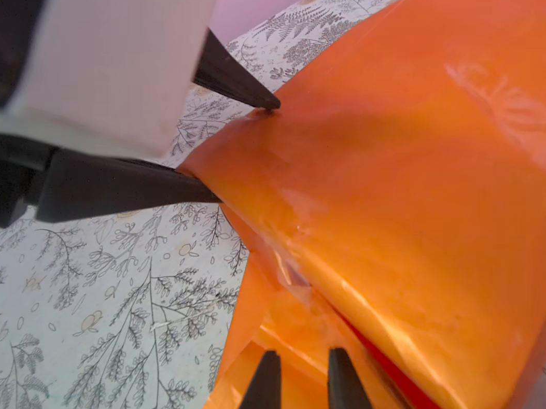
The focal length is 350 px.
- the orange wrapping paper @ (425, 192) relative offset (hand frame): Right by 4 cm, up by 4 cm, forward by 3 cm.
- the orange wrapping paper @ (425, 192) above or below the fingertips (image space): Above.
